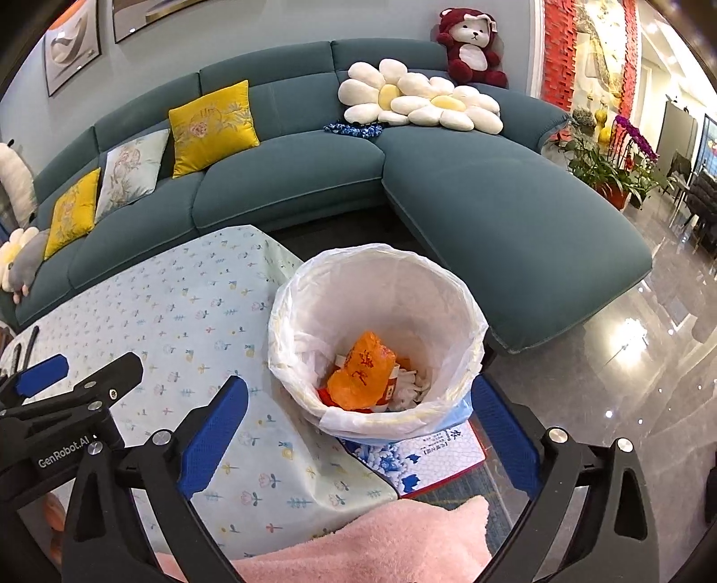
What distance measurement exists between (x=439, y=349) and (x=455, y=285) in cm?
12.0

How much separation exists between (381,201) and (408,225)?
0.991ft

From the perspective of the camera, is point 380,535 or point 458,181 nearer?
point 380,535

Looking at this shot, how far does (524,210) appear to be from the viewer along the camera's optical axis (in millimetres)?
561

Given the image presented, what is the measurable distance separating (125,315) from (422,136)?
107.8 centimetres

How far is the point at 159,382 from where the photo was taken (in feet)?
0.988

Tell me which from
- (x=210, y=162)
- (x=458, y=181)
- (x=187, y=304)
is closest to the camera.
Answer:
(x=187, y=304)

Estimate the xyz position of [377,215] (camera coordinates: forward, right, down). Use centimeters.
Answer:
(126.8, 8.2, -40.4)

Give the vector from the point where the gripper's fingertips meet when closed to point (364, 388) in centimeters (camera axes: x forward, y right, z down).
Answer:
(29.6, 0.5, 9.9)

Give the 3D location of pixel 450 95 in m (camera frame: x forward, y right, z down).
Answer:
(1.057, 0.450, -1.034)

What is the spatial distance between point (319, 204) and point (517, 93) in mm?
1271

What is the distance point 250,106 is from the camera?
1017mm

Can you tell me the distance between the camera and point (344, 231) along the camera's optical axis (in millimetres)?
1209

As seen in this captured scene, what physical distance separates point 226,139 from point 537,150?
4.618 feet

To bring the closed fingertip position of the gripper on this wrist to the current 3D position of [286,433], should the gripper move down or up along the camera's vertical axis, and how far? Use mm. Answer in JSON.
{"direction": "down", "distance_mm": 101}

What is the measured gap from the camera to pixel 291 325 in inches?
13.00

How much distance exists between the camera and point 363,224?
1.239 metres

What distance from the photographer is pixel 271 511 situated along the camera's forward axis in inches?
8.10

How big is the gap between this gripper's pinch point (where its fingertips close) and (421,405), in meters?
0.152

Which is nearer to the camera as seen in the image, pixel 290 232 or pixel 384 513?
pixel 384 513

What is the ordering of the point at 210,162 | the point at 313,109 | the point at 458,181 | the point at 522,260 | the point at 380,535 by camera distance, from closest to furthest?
the point at 380,535 → the point at 522,260 → the point at 458,181 → the point at 210,162 → the point at 313,109

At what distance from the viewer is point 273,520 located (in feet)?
0.654

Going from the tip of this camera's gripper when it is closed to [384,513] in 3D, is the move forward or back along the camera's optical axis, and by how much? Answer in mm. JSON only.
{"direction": "forward", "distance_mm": 55}

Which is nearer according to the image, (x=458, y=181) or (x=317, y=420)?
(x=317, y=420)

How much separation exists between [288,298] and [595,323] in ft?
3.794

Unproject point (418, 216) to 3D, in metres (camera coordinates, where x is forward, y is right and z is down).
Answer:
(0.709, 0.155, -0.227)

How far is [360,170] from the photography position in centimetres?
88.4
